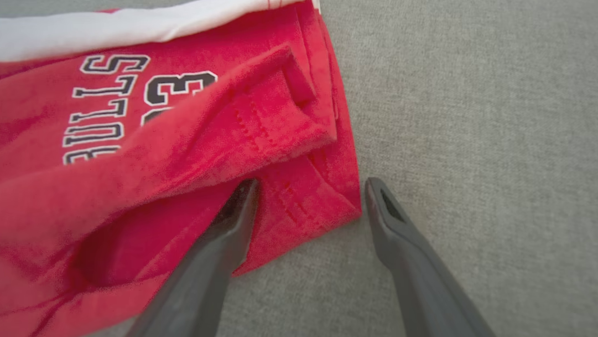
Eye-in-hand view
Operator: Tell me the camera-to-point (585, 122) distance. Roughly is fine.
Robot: 0.10 m
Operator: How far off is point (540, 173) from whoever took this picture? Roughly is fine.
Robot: 0.10 m
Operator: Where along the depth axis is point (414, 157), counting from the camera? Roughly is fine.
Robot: 0.11 m
